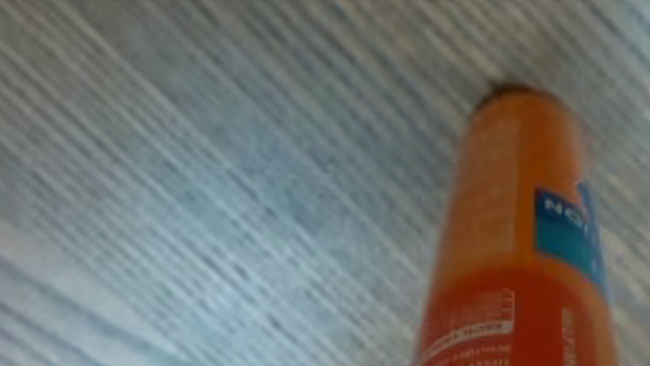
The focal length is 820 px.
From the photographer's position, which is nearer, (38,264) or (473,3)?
(473,3)

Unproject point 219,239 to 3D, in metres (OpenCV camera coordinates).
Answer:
(-0.023, 0.013, 0.197)

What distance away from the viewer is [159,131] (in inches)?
7.49

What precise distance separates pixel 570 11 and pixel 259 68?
67 mm

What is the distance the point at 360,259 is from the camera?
192 mm

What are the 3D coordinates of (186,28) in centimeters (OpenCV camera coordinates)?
(-2.8, -3.3, 18.0)

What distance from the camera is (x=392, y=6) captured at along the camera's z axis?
0.548ft

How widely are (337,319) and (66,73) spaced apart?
0.081m

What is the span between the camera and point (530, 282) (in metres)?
0.098

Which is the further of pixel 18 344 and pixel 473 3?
pixel 18 344

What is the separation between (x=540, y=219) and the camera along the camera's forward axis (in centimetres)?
11.4

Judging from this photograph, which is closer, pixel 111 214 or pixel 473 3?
pixel 473 3

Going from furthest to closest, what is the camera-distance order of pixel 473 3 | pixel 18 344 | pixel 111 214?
pixel 18 344
pixel 111 214
pixel 473 3

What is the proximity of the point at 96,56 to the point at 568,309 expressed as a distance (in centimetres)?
12.7

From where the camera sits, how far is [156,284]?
0.676 ft

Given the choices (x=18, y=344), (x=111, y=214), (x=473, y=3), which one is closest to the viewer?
(x=473, y=3)

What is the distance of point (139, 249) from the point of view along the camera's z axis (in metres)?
0.203

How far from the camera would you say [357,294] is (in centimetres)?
19.5

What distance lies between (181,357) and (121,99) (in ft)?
0.215

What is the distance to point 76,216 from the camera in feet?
0.668

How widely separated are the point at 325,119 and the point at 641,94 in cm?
6.8

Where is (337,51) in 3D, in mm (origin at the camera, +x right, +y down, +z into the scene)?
(3, -28, 174)

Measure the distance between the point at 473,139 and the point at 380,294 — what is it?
0.174 feet
